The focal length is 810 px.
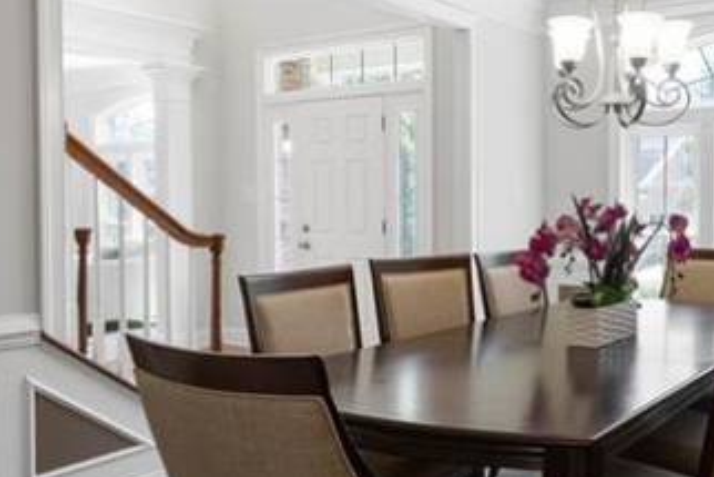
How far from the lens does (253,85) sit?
690cm

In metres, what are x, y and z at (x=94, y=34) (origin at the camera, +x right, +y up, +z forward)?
(-1.80, 1.48, 6.42)

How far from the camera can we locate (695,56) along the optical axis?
5.03m

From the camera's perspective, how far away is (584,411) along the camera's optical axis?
5.76 feet

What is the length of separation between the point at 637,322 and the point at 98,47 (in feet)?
16.1

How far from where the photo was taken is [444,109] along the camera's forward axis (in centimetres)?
528

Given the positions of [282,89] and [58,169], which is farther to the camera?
[282,89]

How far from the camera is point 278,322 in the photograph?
2633mm

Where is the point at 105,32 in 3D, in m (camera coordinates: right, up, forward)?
(-1.74, 1.51, 6.48)

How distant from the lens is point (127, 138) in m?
7.63

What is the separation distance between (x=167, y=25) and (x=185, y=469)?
19.0 ft

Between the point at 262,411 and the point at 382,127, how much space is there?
4.69 m

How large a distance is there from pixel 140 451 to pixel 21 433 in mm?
490

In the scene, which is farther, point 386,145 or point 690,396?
point 386,145

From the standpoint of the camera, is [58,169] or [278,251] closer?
[58,169]

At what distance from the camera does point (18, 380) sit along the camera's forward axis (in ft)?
10.4

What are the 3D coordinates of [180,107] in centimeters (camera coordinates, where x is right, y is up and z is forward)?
(-132, 105, 699)

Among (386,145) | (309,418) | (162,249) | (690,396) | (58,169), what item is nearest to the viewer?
(309,418)

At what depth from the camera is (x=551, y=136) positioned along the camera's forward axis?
5720 millimetres

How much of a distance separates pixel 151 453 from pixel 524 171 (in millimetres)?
3073

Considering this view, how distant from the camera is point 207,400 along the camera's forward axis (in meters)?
1.44

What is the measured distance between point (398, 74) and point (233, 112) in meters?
1.76

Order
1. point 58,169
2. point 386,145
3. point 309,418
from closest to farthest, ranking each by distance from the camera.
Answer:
point 309,418 → point 58,169 → point 386,145
